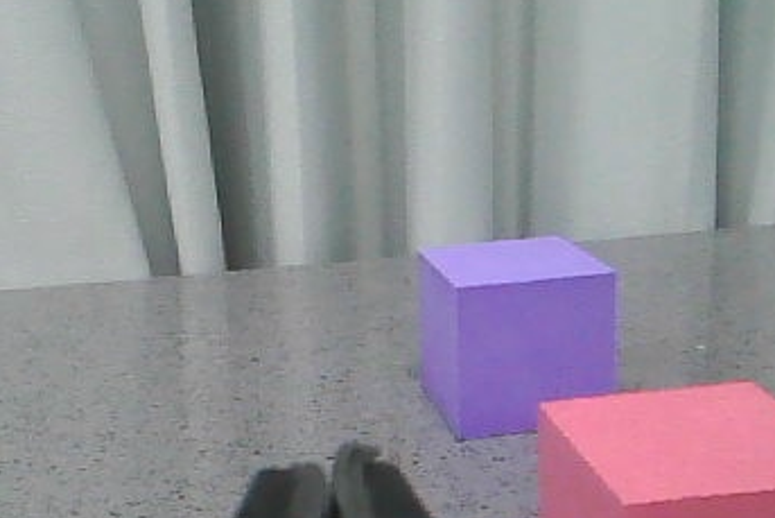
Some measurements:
For a two-finger grasp, how wide is the purple cube located at [518, 313]? Roughly is fine.

About 7 cm.

